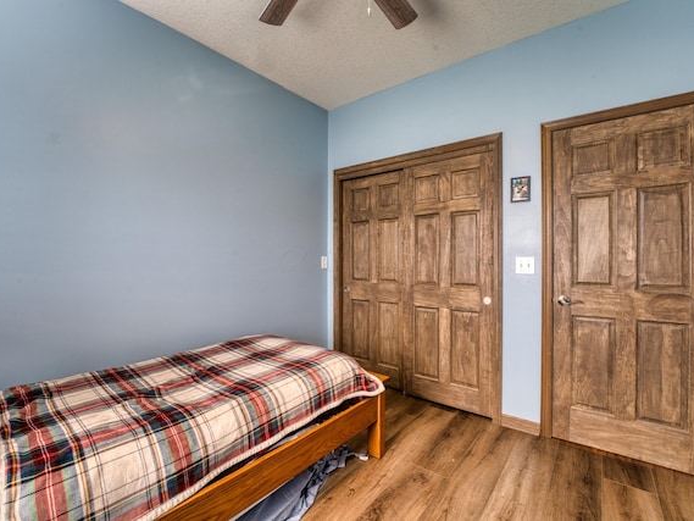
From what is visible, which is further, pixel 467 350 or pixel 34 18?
pixel 467 350

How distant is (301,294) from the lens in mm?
3208

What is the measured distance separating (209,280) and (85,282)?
736mm

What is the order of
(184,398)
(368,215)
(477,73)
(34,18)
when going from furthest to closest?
1. (368,215)
2. (477,73)
3. (34,18)
4. (184,398)

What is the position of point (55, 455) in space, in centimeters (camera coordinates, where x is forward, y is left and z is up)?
(97, 85, -57)

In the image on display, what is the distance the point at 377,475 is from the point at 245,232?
2.00m

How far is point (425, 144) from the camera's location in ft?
8.95

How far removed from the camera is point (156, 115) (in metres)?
2.21

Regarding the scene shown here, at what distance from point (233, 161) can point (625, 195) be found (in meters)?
2.74

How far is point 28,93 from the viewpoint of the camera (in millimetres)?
1754

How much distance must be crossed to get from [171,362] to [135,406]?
1.96ft

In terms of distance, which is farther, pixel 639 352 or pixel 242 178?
pixel 242 178

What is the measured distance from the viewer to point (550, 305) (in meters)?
2.13

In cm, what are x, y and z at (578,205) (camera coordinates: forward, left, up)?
(205, -152, 36)

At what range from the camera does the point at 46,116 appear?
180 cm

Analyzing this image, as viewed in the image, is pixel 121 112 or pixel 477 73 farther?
pixel 477 73

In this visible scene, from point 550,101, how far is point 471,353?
6.20 ft

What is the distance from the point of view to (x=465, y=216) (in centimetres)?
253

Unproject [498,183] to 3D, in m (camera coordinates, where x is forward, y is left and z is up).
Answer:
(2.34, -1.12, 0.57)

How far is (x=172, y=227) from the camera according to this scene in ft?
7.54

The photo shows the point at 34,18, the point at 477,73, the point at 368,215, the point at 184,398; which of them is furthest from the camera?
the point at 368,215

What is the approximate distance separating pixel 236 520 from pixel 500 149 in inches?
107

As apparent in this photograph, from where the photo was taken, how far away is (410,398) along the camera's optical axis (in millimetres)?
2803
